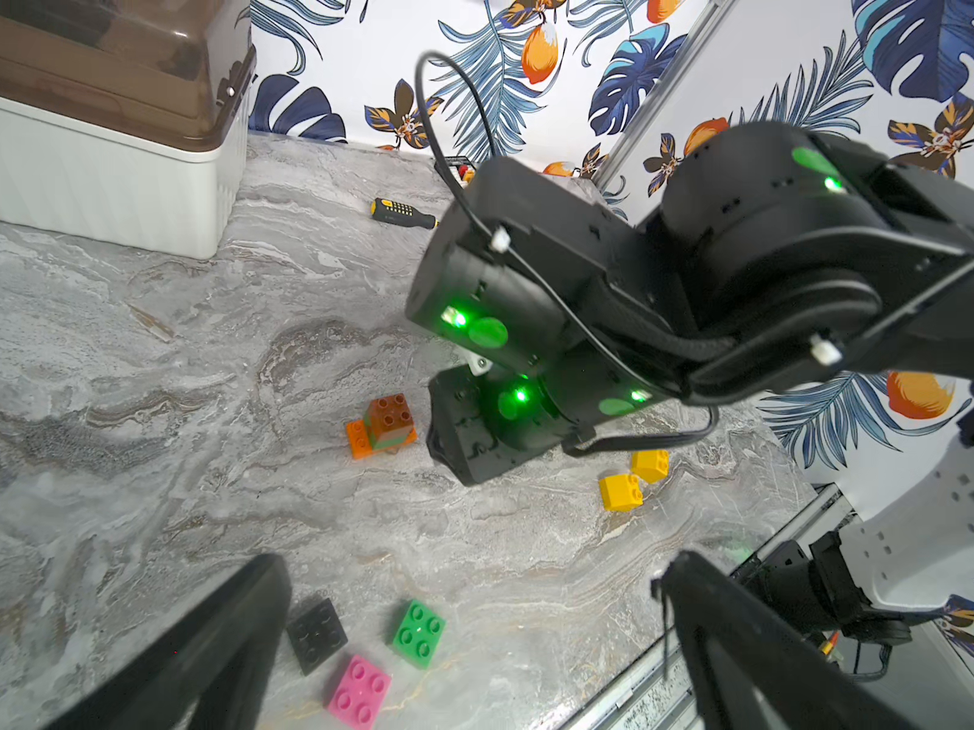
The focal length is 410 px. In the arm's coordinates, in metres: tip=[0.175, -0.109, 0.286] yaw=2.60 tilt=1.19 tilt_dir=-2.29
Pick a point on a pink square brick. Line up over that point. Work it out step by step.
Pink square brick: at (364, 685)
Going straight down, the gripper lands at: (324, 659)
Gap right in the image ≈ 0.031 m
Gap up in the image ≈ -0.013 m
Image right, in the arm's axes = (cos(yaw), sin(yaw)) = (cos(2.60), sin(2.60)) = (-0.857, 0.516)
Image up, in the arm's axes = (-sin(yaw), cos(yaw)) = (-0.516, -0.857)
Move = gap right × image right + gap up × image up = 0.031 × (-0.857, 0.516) + (-0.013) × (-0.516, -0.857) = (-0.020, 0.027) m
Target = tip + move = (0.175, -0.109) + (-0.020, 0.027) = (0.155, -0.082) m
Length of the move = √((-0.020)² + 0.027²) = 0.034 m
Lined up already (within 0.02 m)? 0.034 ≥ 0.02, so no
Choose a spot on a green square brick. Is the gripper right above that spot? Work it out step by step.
Green square brick: at (422, 627)
Going straight down, the gripper lands at: (324, 659)
Gap right in the image ≈ 0.068 m
Gap up in the image ≈ 0.020 m
Image right, in the arm's axes = (cos(yaw), sin(yaw)) = (cos(2.60), sin(2.60)) = (-0.857, 0.516)
Image up, in the arm's axes = (-sin(yaw), cos(yaw)) = (-0.516, -0.857)
Move = gap right × image right + gap up × image up = 0.068 × (-0.857, 0.516) + 0.020 × (-0.516, -0.857) = (-0.069, 0.018) m
Target = tip + move = (0.175, -0.109) + (-0.069, 0.018) = (0.106, -0.091) m
Length of the move = √((-0.069)² + 0.018²) = 0.071 m
Lined up (within 0.02 m)? 0.071 ≥ 0.02, so no
